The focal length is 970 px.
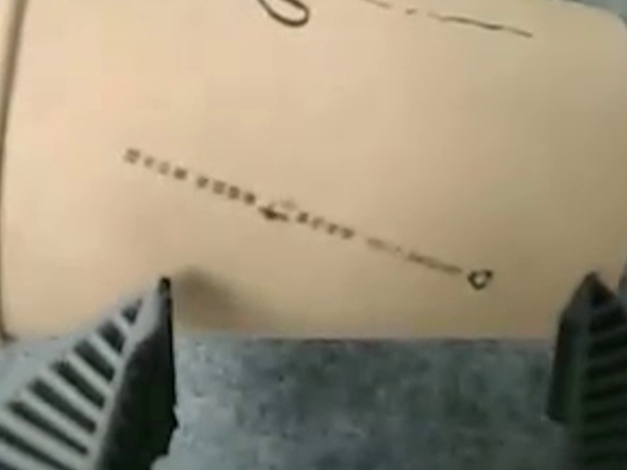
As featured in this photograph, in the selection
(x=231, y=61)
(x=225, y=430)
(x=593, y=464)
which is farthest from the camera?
(x=225, y=430)

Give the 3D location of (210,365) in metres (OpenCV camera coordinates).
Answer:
(-0.018, 0.023, 0.175)

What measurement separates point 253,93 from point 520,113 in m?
0.036

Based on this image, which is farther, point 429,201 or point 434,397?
point 434,397

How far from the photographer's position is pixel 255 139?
122 mm

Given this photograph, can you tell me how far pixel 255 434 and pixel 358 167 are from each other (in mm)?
65

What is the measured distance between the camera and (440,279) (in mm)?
134

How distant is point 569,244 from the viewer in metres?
0.135

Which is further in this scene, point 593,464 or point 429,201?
point 429,201

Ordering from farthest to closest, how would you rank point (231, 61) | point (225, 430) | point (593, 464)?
point (225, 430), point (231, 61), point (593, 464)

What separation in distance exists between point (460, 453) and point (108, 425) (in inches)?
3.54

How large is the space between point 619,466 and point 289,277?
5.1 cm

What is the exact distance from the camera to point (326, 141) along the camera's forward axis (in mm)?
124

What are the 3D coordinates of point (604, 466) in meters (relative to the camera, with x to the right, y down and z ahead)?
(0.026, 0.021, 0.093)

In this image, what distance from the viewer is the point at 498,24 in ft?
0.438

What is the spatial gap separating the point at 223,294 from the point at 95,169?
2.5cm

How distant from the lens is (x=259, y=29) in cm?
12.2

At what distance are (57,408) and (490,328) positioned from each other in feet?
0.223

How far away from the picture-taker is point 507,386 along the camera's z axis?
17.6 centimetres

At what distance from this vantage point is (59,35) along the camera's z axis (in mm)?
115

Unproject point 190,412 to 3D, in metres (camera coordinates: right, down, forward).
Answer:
(-0.022, 0.031, 0.172)

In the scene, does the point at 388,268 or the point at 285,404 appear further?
the point at 285,404

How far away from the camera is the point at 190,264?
0.126m
